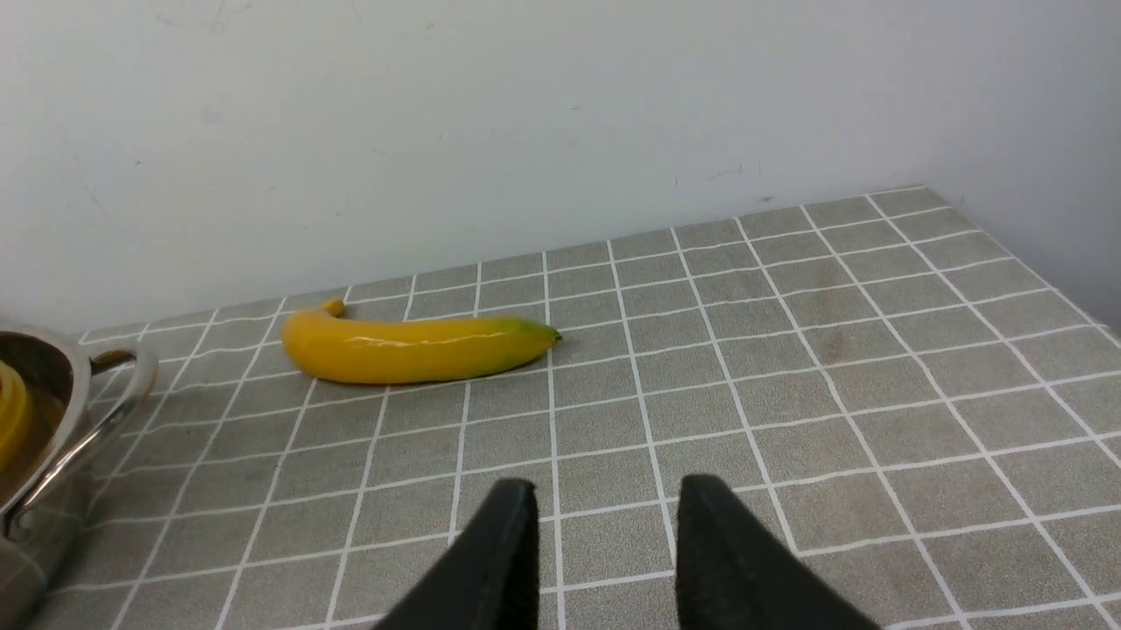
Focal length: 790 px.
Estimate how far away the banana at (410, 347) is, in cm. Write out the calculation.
Actual size: about 15.9 cm
Edges: (281, 336), (538, 359)
Size in the image = sqrt((538 - 281)^2 + (359 - 336)^2) = 258 px
Distance = focal length * actual size / size in the image = 790 * 15.9 / 258 = 48.7 cm
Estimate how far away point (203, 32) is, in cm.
49.3
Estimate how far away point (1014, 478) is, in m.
0.332
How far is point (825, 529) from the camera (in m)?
0.325
